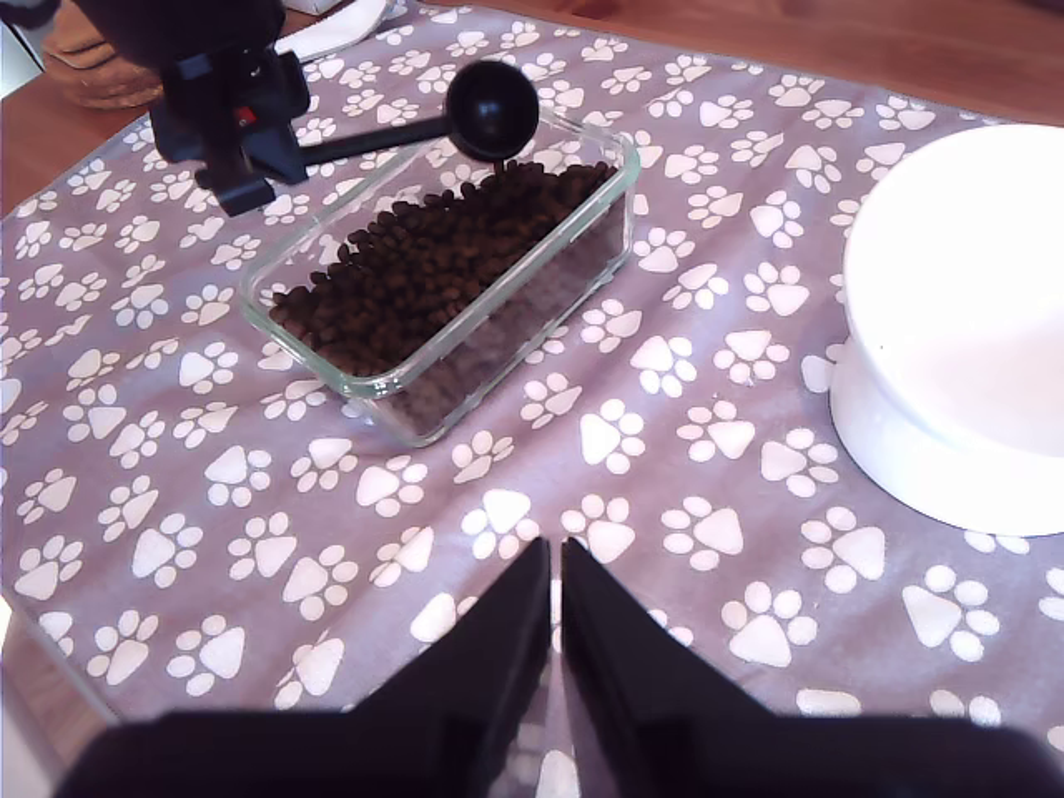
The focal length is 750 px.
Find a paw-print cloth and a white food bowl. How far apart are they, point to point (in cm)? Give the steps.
Paw-print cloth: pixel (220, 544), depth ≈ 34.7 cm
White food bowl: pixel (948, 383), depth ≈ 27.3 cm
Offset in the image plane ≈ 30.4 cm
Depth offset = 34.7 − 27.3 = 7.4 cm
Total distance = √(offset in the image plane² + depth offset²) = √(30.4² + 7.4²) = 31.3 cm
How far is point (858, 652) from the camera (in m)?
0.27
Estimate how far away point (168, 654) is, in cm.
31.9
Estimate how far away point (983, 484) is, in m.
0.27
